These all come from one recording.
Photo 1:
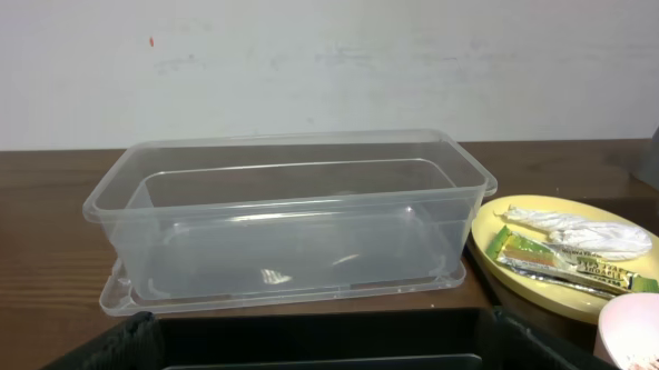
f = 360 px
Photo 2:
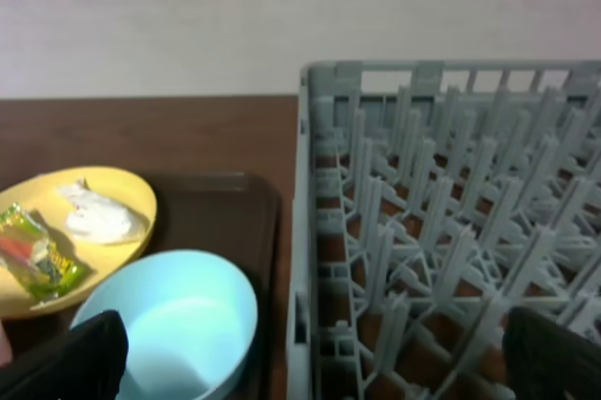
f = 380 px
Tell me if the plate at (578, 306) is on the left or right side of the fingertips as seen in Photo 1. right
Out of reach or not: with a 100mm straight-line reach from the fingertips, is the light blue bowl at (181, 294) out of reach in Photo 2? yep
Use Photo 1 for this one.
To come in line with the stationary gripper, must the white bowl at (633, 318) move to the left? yep
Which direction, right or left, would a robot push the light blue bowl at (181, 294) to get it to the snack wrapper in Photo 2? left
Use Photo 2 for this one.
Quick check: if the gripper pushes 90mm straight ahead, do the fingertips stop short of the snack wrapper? yep
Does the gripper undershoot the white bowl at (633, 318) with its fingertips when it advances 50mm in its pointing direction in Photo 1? yep
